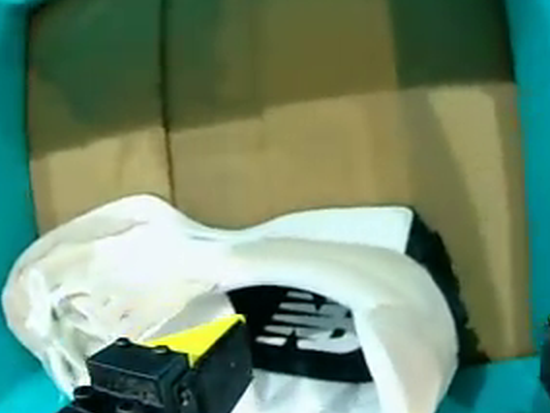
Of the pair pixel (270, 280) and pixel (427, 264), the one farther out is pixel (427, 264).
The distance of pixel (427, 264) from pixel (479, 20) is about 143 mm.
From where the picture was taken, pixel (479, 20) is about 194 mm away.
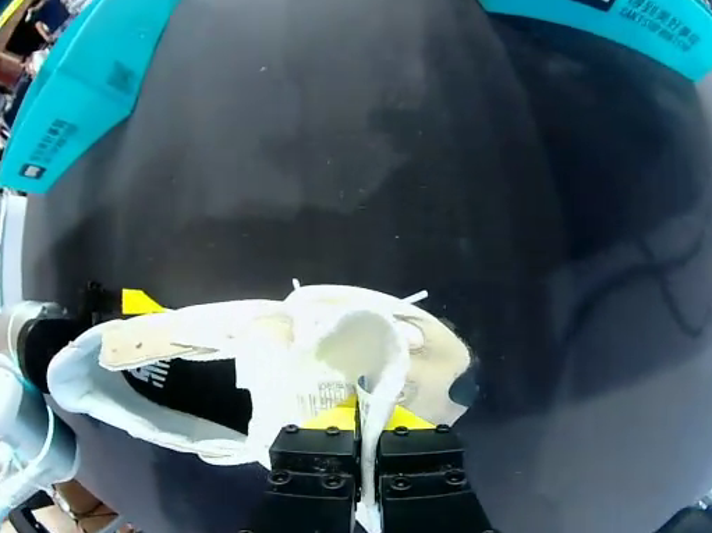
Of the pair the white tongue at (369, 351) and pixel (388, 113), the one farther out is pixel (388, 113).
The distance of pixel (580, 313) from pixel (289, 486) is about 202 mm.
From where the picture was taken, pixel (498, 141) is about 176 mm away.
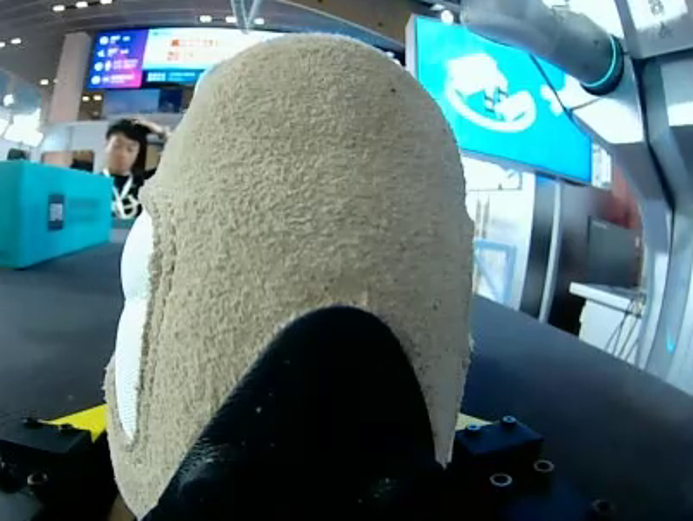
Of the pair pixel (95, 88) and the shoe at (312, 275), the one farther out is pixel (95, 88).
The distance of the shoe at (312, 275) from pixel (40, 42) is about 8196 mm.
From where the picture was taken, pixel (193, 326) is about 52 mm away.
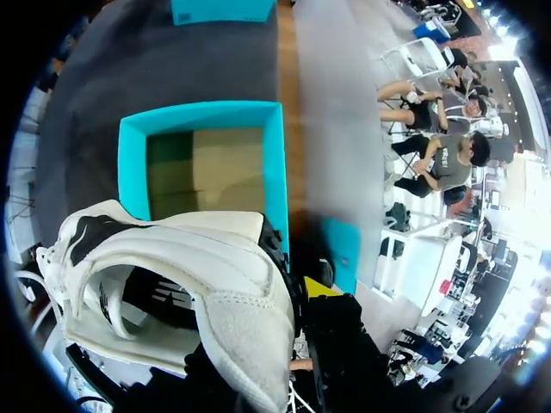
Of the pair the box at (202, 116) and pixel (381, 90), the one farther out is pixel (381, 90).
The distance of the box at (202, 116) from pixel (381, 90) is about 1580 mm.
From where the picture was taken, pixel (332, 265) is about 1070 mm away.
